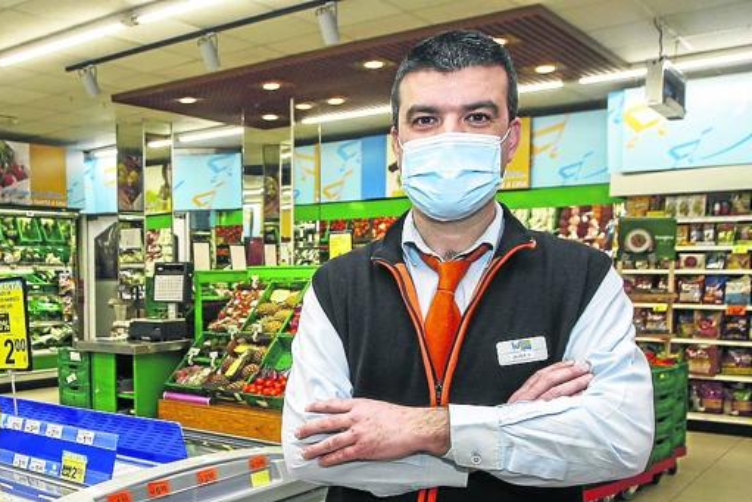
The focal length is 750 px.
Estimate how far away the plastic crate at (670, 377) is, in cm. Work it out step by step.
Edge pixels: (652, 379), (688, 379)
Real span ≈ 29.8 cm
Span in the image = 688 - 652 = 36 px
Distance = focal length * real span / span in the image = 750 * 29.8 / 36 = 620.8 cm
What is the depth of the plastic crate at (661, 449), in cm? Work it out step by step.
Edge pixels: (652, 450), (674, 450)
Real span ≈ 18.7 cm
Span in the image = 674 - 652 = 22 px
Distance = focal length * real span / span in the image = 750 * 18.7 / 22 = 637.5 cm
